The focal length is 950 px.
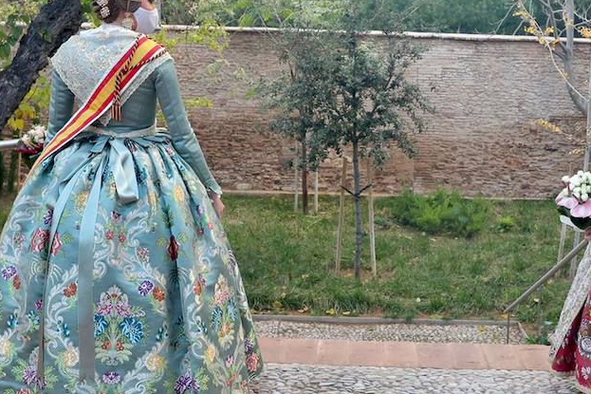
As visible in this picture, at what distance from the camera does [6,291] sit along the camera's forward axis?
3.14m

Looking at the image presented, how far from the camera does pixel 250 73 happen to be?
11992 millimetres

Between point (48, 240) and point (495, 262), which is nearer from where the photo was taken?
point (48, 240)

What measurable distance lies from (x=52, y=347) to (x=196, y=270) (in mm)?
499

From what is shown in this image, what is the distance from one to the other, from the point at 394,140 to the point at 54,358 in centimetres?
673

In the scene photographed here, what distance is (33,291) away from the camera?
308 cm

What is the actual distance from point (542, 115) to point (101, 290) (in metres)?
9.83

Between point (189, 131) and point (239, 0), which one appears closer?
point (189, 131)

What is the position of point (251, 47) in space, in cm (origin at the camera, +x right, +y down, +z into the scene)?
(-54, -188, 1197)

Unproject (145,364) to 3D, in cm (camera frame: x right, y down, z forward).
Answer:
(-46, 52, 301)

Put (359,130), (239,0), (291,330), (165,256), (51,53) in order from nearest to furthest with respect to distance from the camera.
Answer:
(165,256) → (51,53) → (291,330) → (359,130) → (239,0)

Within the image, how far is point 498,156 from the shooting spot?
39.7ft

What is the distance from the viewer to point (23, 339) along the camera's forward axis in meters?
3.10

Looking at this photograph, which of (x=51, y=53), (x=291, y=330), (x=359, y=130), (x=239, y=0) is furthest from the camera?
(x=239, y=0)

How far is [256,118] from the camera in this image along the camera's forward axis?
12.1 meters

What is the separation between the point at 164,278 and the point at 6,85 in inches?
109

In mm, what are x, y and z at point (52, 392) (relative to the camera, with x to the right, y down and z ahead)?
(-753, 608, 3029)

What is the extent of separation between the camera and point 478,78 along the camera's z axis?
1200 cm

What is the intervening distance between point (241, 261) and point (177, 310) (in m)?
5.99

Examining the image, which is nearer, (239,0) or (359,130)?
(359,130)

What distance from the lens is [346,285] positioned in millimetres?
8372

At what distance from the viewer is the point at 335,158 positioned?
11784mm

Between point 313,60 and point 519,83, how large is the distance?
14.2 ft
